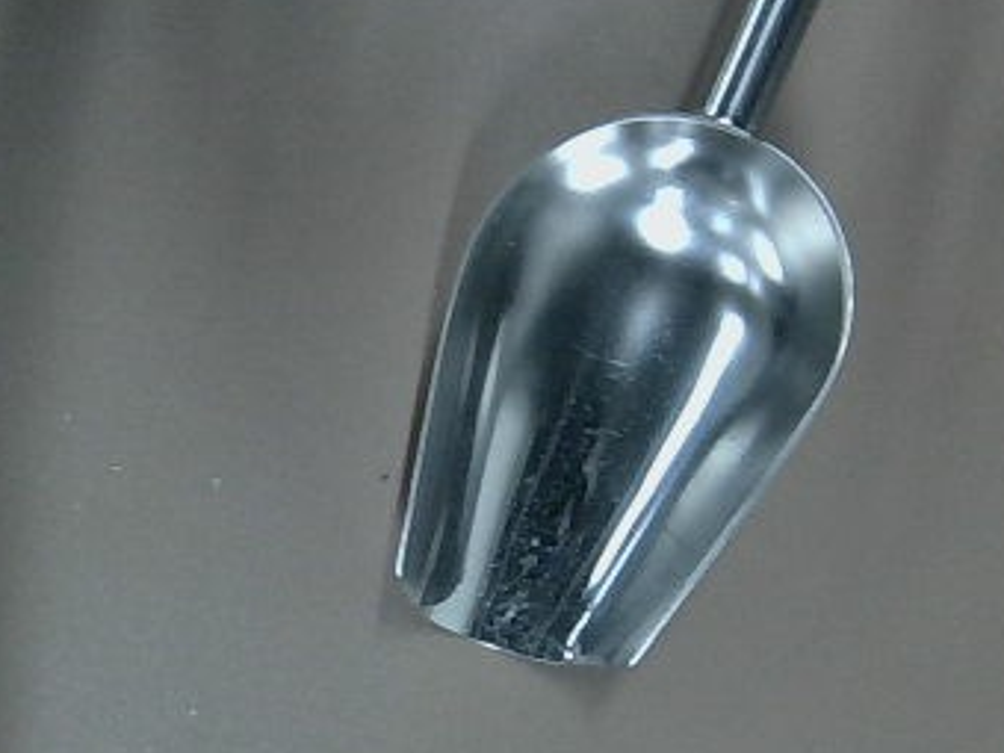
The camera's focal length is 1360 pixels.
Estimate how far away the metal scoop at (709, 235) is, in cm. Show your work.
Actual size ~ 8.5 cm
Opposite edges: (567, 140), (850, 329)
Apparent size = sqrt((850 - 567)**2 + (329 - 140)**2) = 340 px
Distance from the camera = focal length * actual size / apparent size = 1360 * 8.5 / 340 = 34.0 cm
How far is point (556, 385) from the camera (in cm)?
34.8
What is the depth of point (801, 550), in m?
0.386
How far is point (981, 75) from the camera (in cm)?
37.5
